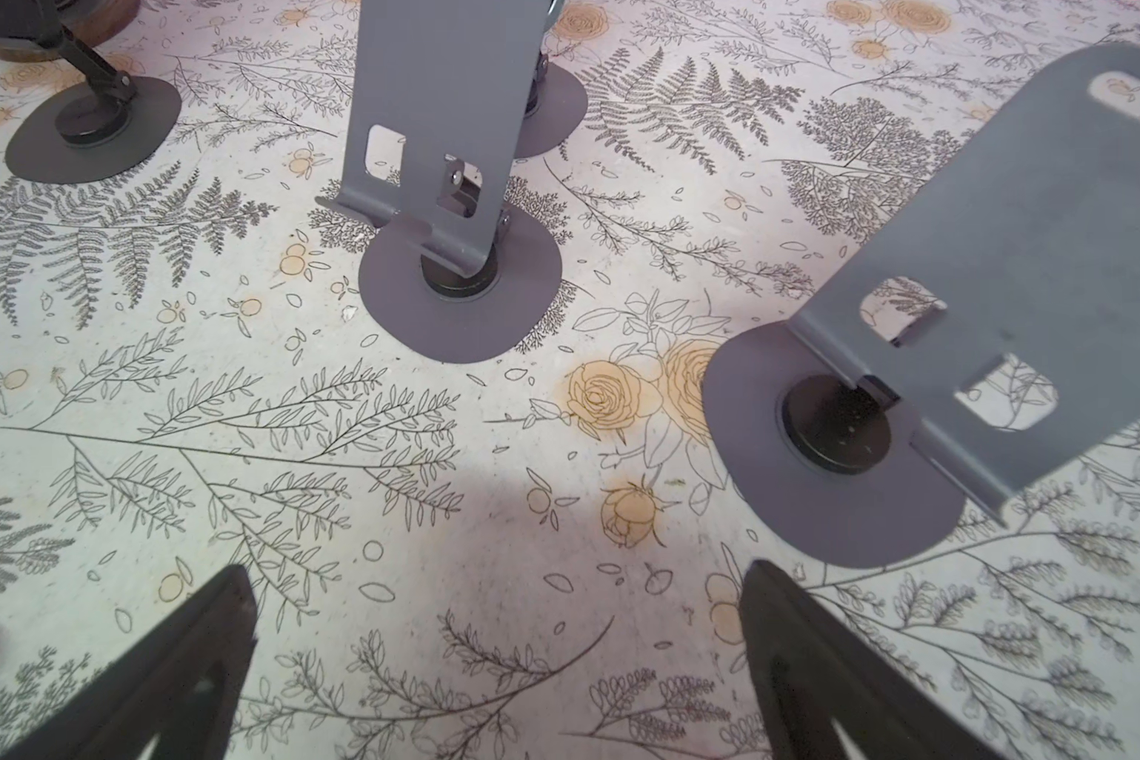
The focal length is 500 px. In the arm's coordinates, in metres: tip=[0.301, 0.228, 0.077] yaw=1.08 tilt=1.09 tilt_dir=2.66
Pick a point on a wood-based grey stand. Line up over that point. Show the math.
Wood-based grey stand: at (458, 226)
Spot straight below the gripper: (496, 627)
Error right in the image: about -0.010 m
Error up in the image: about 0.097 m
Image right, in the arm's axes = (cos(yaw), sin(yaw)) = (cos(1.08), sin(1.08)) = (0.471, 0.882)
Image up, in the arm's axes = (-sin(yaw), cos(yaw)) = (-0.882, 0.471)
Move = error right * image right + error up * image up = -0.010 * (0.471, 0.882) + 0.097 * (-0.882, 0.471) = (-0.090, 0.037) m
New position = tip + move = (0.301, 0.228) + (-0.090, 0.037) = (0.211, 0.265) m
Length of the move = sqrt((-0.090)^2 + 0.037^2) = 0.097 m
Lined up to begin with (within 0.02 m)? 0.097 >= 0.02, so no
